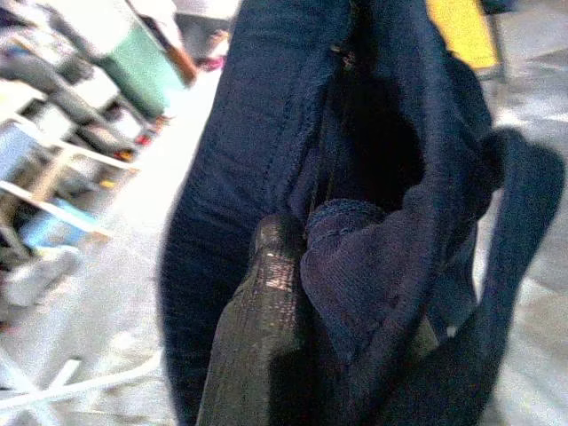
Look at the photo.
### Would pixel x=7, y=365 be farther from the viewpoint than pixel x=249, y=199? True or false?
true

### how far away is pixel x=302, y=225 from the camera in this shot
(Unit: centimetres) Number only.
8.5

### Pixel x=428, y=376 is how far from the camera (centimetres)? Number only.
6.0

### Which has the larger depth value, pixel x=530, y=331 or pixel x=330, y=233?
pixel x=530, y=331

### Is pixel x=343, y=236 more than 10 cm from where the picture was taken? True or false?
false

